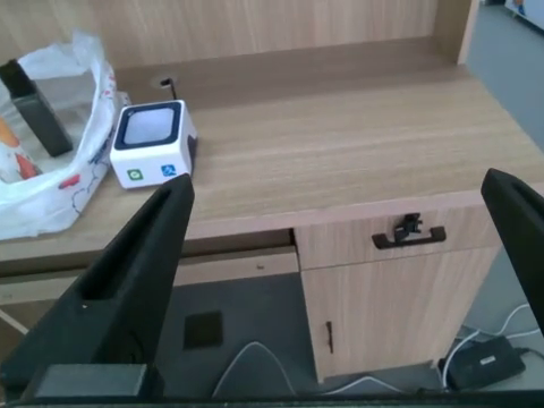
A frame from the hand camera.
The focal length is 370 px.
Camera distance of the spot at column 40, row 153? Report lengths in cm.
62.6 centimeters
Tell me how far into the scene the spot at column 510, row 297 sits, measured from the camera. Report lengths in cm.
115.3 centimeters
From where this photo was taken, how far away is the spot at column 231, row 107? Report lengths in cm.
66.8 centimeters
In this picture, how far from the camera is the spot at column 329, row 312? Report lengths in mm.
719 millimeters
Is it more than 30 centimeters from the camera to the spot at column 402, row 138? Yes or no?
Yes
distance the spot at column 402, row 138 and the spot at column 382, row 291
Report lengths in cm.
29.2 centimeters
